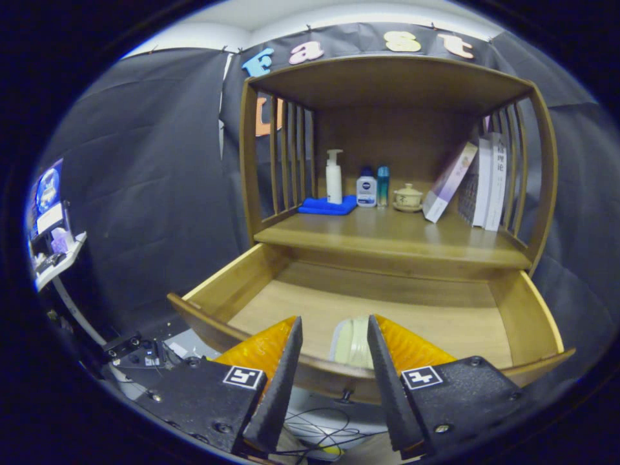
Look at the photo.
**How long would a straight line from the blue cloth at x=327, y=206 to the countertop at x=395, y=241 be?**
24.8cm

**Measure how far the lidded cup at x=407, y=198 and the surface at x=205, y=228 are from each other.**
107.4cm

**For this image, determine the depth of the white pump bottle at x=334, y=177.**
57.1cm

